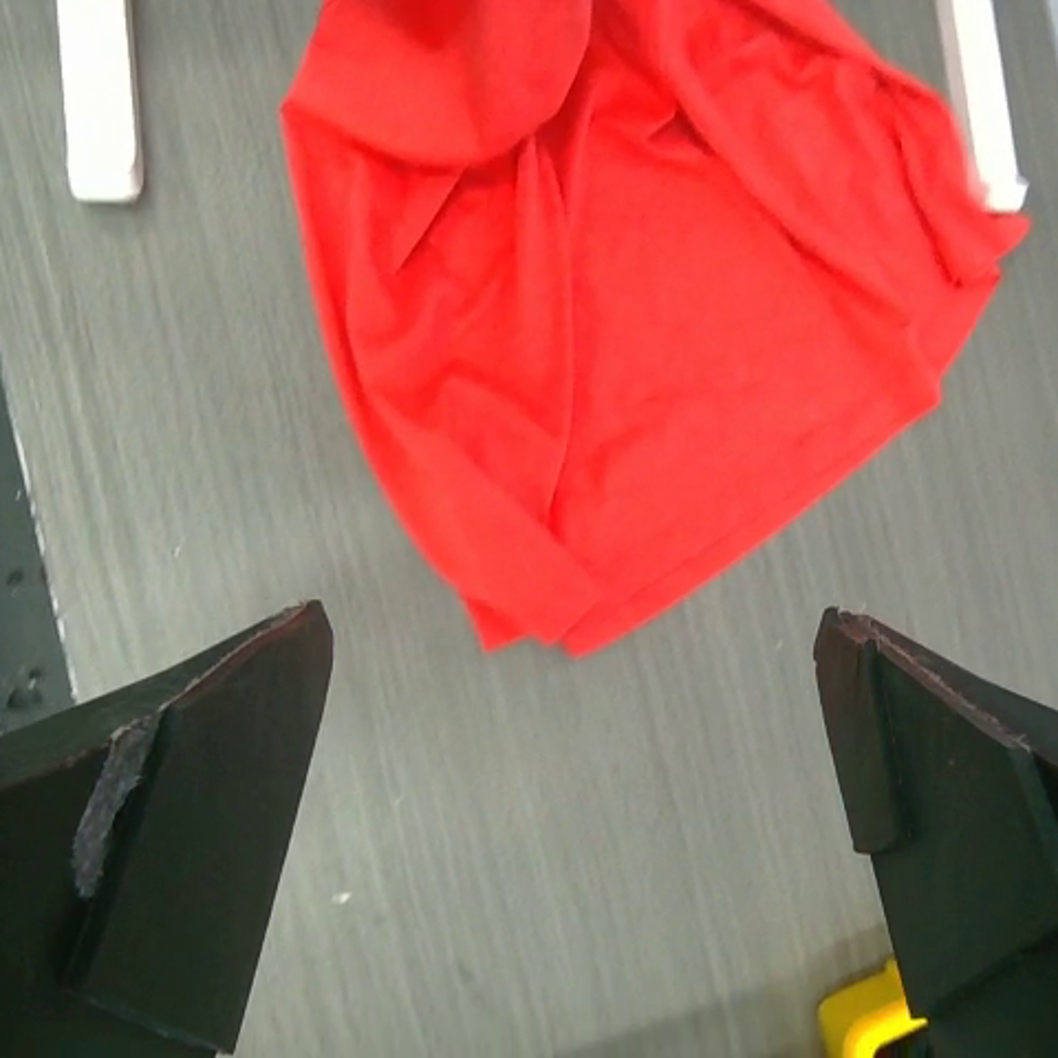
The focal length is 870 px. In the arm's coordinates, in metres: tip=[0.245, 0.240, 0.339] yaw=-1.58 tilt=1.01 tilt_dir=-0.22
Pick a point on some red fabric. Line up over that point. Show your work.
Red fabric: pixel (655, 254)
Going straight down, the gripper lands at: (385, 620)
Offset right in the image ≈ 0.146 m
Offset up in the image ≈ 0.215 m
Image right, in the arm's axes = (cos(yaw), sin(yaw)) = (cos(-1.58), sin(-1.58)) = (-0.009, -1.000)
Image up, in the arm's axes = (-sin(yaw), cos(yaw)) = (1.000, -0.009)
Move = offset right * image right + offset up * image up = 0.146 * (-0.009, -1.000) + 0.215 * (1.000, -0.009) = (0.214, -0.148) m
Target = tip + move = (0.245, 0.240) + (0.214, -0.148) = (0.459, 0.092) m
Distance to move = sqrt(0.214^2 + (-0.148)^2) = 0.260 m
Lined up already (within 0.02 m)? 0.260 >= 0.02, so no
